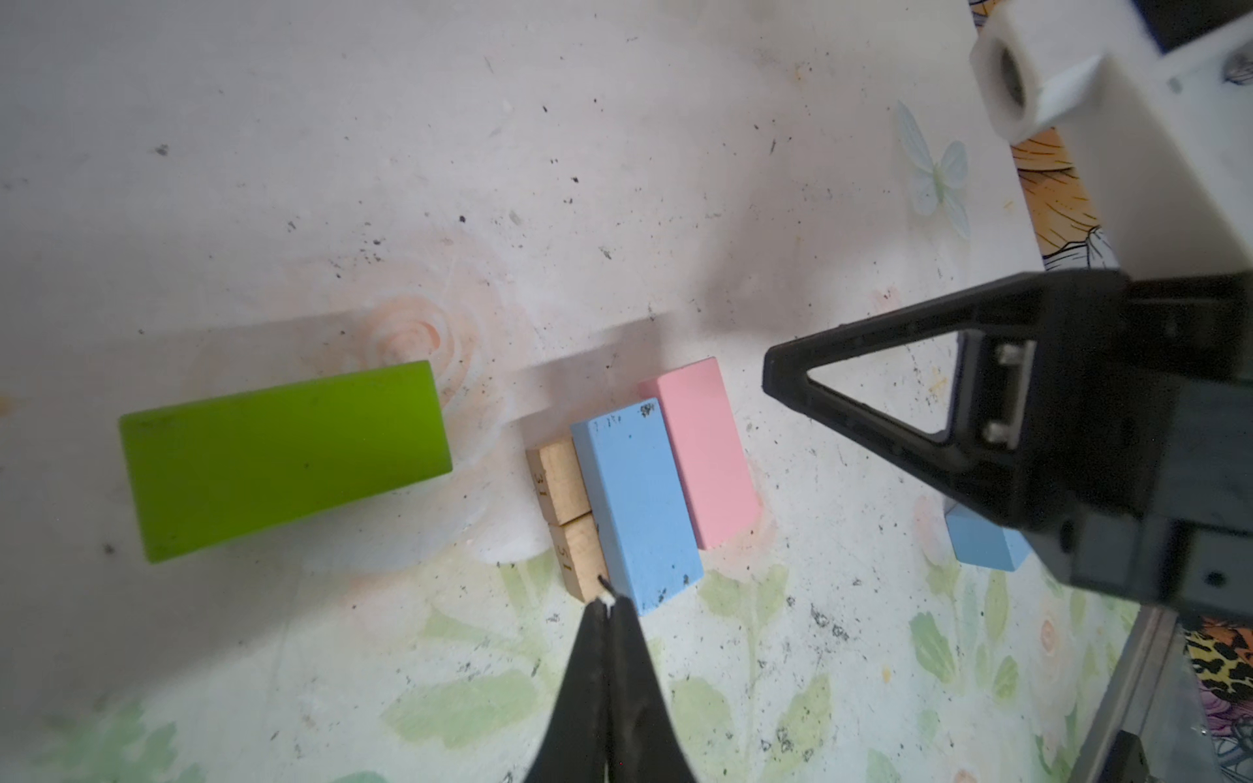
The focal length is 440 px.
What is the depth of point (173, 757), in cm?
10.6
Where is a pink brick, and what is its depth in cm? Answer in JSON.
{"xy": [724, 507], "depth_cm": 15.9}
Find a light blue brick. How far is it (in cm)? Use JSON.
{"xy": [624, 452], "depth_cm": 14.2}
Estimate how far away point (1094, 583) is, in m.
0.10
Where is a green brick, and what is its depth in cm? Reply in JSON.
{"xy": [237, 463], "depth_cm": 9.6}
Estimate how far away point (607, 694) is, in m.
0.07
